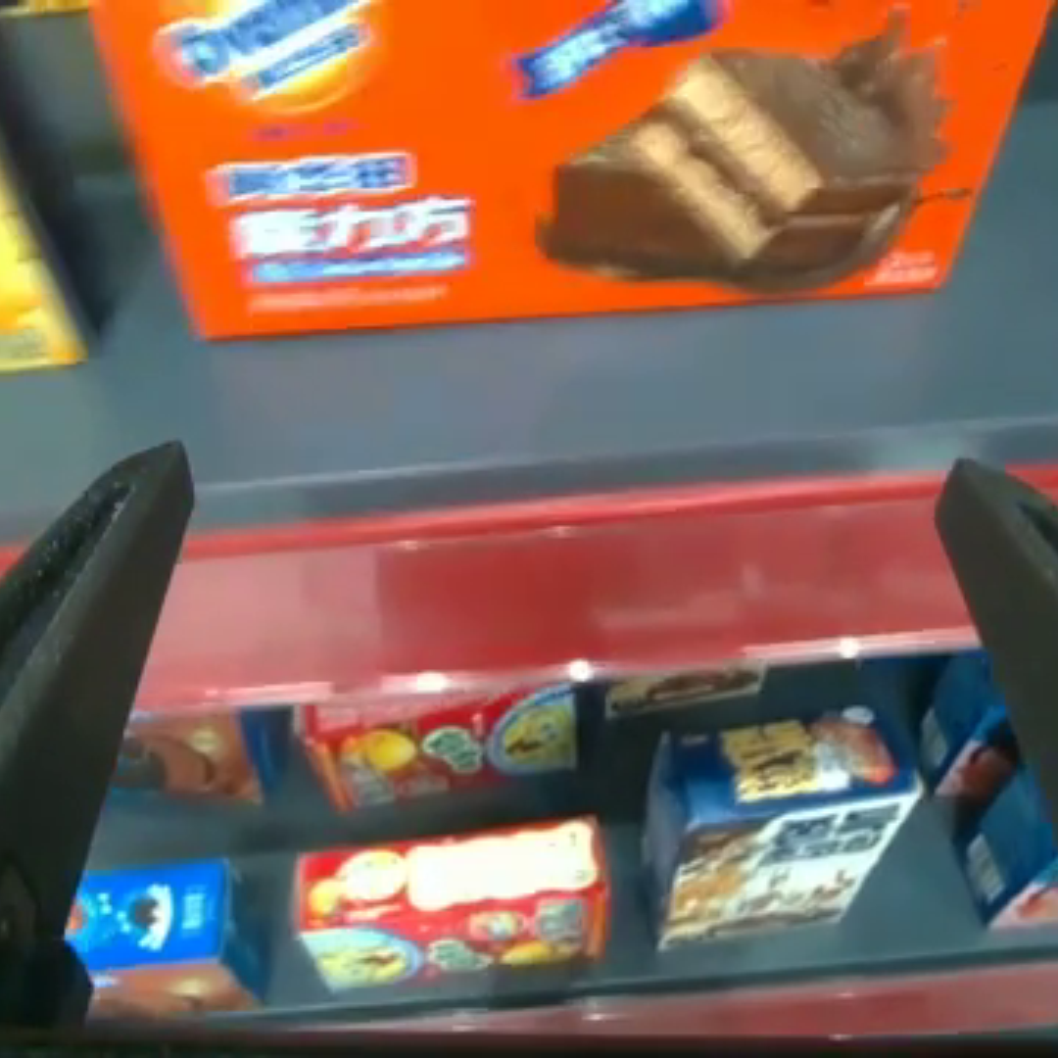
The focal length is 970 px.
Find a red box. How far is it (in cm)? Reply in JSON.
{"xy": [471, 900], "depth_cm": 43.1}
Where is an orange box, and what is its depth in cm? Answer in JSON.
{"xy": [459, 160], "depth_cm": 19.1}
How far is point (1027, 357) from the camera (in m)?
0.208
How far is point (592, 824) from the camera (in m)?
0.456
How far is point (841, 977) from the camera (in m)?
0.480
